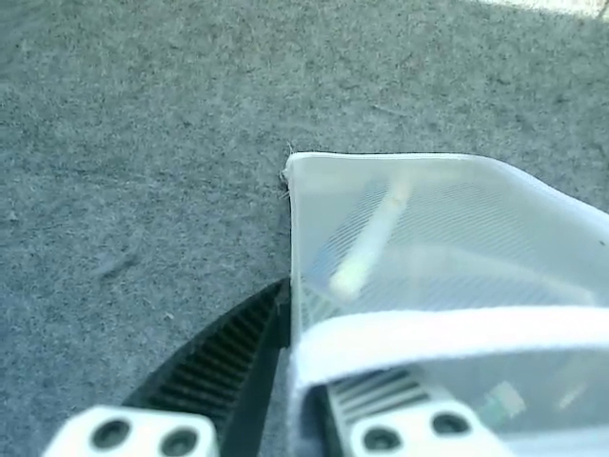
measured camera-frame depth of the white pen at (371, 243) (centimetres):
25.3
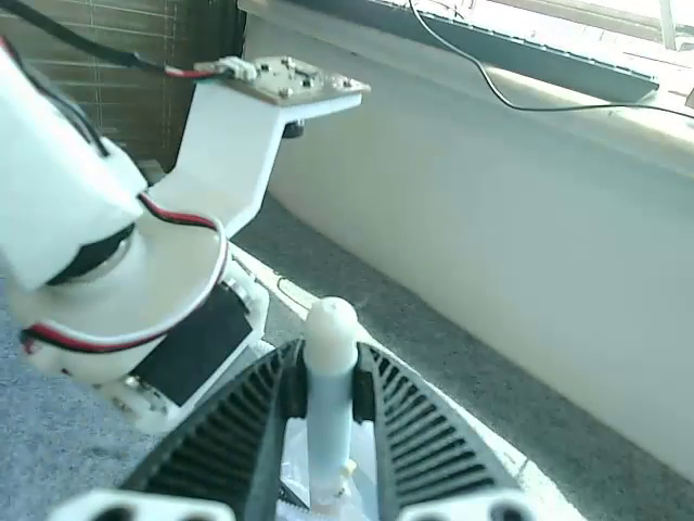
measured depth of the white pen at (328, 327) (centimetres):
12.3
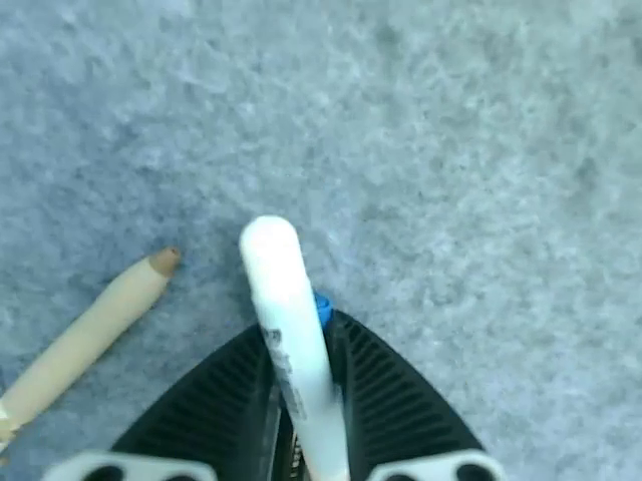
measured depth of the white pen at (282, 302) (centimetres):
9.8
